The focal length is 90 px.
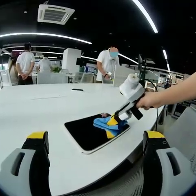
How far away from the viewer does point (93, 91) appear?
91.6 centimetres

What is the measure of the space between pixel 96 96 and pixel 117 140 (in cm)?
52.0

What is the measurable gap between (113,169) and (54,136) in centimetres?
19.8

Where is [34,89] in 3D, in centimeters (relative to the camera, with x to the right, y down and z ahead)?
(-61.8, -7.4, 67.2)

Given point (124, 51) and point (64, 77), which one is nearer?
point (64, 77)

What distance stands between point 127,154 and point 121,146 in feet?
0.125

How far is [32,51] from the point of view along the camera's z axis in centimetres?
427.0

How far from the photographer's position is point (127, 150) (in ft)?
0.719

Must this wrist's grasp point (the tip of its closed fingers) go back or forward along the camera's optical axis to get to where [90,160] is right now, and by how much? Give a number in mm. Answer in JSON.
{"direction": "forward", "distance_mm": 51}

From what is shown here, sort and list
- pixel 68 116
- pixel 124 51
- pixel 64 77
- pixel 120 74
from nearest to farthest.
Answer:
pixel 68 116 < pixel 64 77 < pixel 120 74 < pixel 124 51

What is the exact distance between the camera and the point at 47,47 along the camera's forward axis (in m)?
4.844

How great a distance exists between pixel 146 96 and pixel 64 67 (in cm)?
664.5

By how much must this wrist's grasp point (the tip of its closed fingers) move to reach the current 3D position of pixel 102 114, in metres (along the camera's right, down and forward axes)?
(0.029, 0.034, 0.300)

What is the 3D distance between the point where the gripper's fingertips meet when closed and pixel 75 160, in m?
0.124

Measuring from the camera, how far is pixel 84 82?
9.018ft

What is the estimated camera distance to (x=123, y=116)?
27.4 cm

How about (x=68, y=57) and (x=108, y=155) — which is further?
(x=68, y=57)

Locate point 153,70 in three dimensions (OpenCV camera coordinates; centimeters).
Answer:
(419.5, -199.2, 528.3)

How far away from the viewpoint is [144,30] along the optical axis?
7.619 ft

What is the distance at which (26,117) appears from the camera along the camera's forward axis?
0.269 m

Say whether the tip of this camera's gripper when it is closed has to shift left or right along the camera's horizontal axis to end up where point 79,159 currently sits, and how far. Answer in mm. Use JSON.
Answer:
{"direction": "left", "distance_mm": 38}

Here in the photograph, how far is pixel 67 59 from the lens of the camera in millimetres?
5631

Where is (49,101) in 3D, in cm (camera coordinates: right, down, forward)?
(-31.1, 2.1, 49.7)

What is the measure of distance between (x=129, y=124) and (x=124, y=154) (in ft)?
0.599

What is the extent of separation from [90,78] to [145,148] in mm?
2908

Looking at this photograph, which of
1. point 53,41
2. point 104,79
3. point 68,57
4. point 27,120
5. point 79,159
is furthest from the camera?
point 68,57

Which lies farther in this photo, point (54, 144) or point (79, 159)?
point (54, 144)
